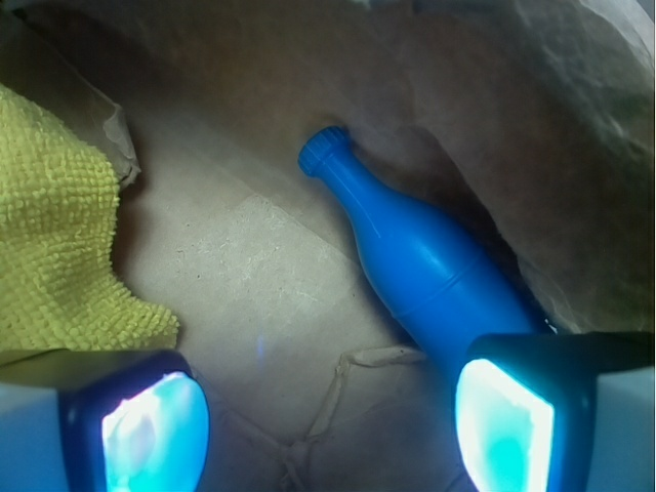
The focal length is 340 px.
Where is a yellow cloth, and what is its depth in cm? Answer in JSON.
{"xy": [63, 296], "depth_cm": 7.3}
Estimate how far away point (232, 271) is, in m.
0.116
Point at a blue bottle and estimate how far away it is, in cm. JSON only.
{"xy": [432, 274], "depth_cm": 9.5}
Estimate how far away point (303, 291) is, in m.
0.119
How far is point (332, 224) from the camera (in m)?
0.124
